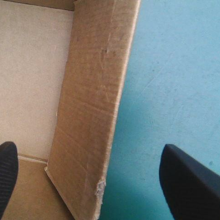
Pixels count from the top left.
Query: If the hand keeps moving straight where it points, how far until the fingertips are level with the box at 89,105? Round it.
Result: ~2 in
